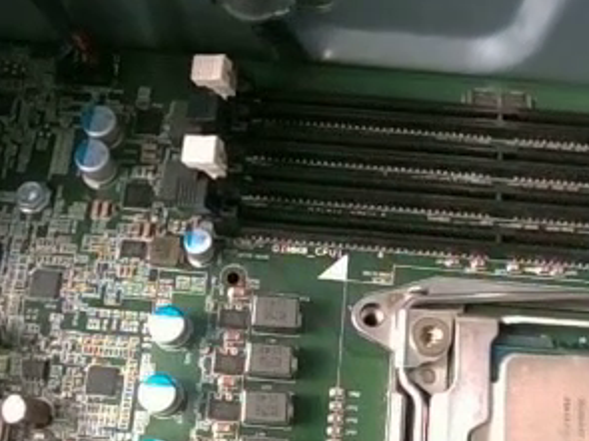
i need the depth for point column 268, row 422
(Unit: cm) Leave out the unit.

16.4

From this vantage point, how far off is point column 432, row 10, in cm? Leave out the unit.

18.4

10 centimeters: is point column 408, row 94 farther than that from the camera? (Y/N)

Y.

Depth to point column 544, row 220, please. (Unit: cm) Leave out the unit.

18.3

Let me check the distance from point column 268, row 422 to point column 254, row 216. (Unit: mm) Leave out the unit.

48

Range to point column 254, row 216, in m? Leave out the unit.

0.184

